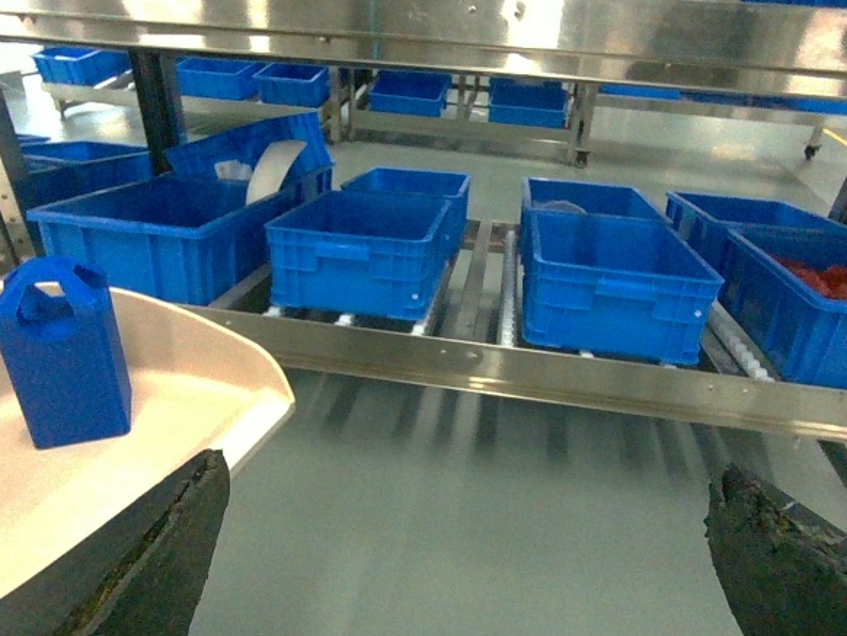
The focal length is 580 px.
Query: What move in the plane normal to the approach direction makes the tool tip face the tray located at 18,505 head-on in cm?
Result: 19.2 centimeters to the left; 12.9 centimeters down
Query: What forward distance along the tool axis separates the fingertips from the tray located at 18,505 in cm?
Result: roughly 11.3 centimeters
